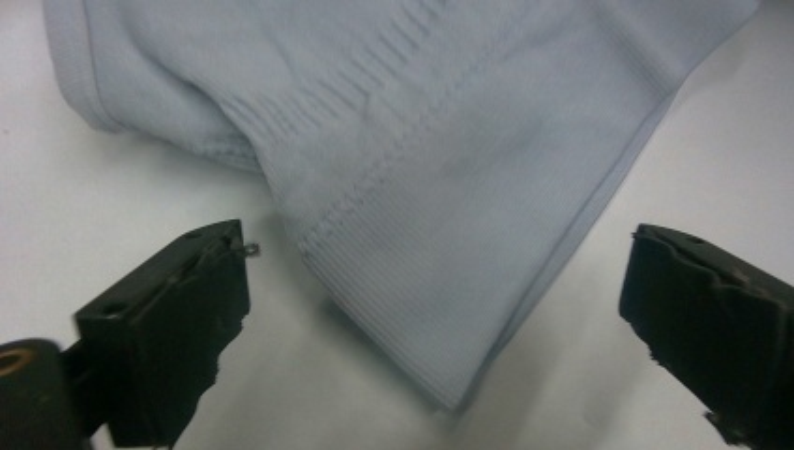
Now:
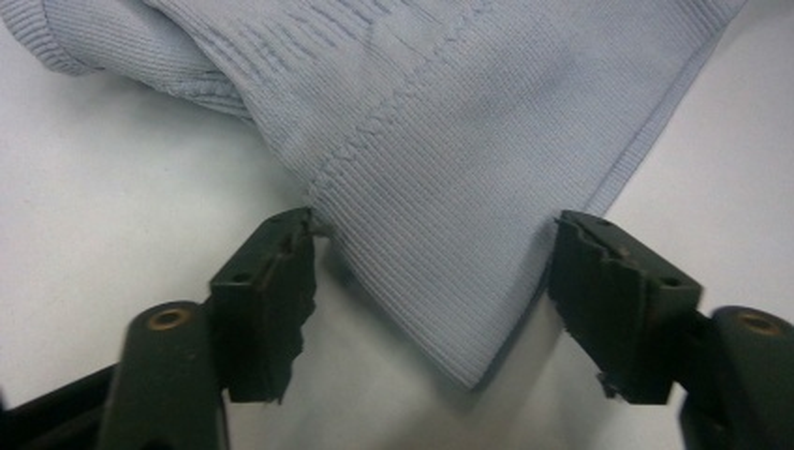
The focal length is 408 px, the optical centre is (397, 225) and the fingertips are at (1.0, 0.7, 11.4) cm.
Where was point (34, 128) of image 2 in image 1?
[74, 174]
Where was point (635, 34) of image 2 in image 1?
[597, 100]
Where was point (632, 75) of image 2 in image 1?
[594, 134]
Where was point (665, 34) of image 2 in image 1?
[623, 99]
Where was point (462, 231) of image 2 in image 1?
[443, 272]
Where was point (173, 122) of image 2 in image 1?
[193, 174]
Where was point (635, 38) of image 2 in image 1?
[597, 103]
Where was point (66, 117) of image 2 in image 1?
[101, 165]
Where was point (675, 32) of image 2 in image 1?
[631, 97]
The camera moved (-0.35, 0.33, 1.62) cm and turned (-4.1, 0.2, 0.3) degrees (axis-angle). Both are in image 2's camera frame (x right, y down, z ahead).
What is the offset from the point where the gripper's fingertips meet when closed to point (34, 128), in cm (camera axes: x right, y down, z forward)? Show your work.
In image 1: (74, 174)
Lens distortion: small
Corrected for the turn = (74, 174) rotated by (4.1, -0.2, -0.3) degrees = (68, 146)
Shift in x = 68 - 34 = 34 px
Pixels from centre = 68 - 397 = -329 px
Depth = (focal length * move right - pixels from centre * move ahead) / shift = (408 * (-0.35) - (-329) * 1.62) / 34 = (-142.8 - (-532.98)) / 34 = 390.18 / 34 = 11.5 cm
Right of the camera = (x - centre x) * depth / focal length = (34 - 397) * 11.5 / 408 = -10.2 cm
Down from the camera = (y - centre y) * depth / focal length = (128 - 225) * 11.5 / 408 = -2.7 cm
Offset = (right, down, depth) - fingertips = (-10.2, -2.7, 11.5) - (1.0, 0.7, 11.4) = (-11.2, -3.4, 0.1) cm
Would closing now pinch that exact spot? no
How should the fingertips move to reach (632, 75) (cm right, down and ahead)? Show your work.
In image 1: (594, 134)
Lens distortion: small
Corrected for the turn = (594, 134) rotated by (4.1, -0.2, -0.3) degrees = (595, 102)
Shift in x = 595 - 632 = -37 px
Pixels from centre = 595 - 397 = 198 px
Depth = (focal length * move right - pixels from centre * move ahead) / shift = (408 * (-0.35) - 198 * 1.62) / (-37) = (-142.8 - 320.76) / (-37) = -463.56 / (-37) = 12.5 cm
Right of the camera = (x - centre x) * depth / focal length = (632 - 397) * 12.5 / 408 = 7.2 cm
Down from the camera = (y - centre y) * depth / focal length = (75 - 225) * 12.5 / 408 = -4.6 cm
Offset = (right, down, depth) - fingertips = (7.2, -4.6, 12.5) - (1.0, 0.7, 11.4) = (6.2, -5.3, 1.1) cm
Would closing now pinch that exact spot? no
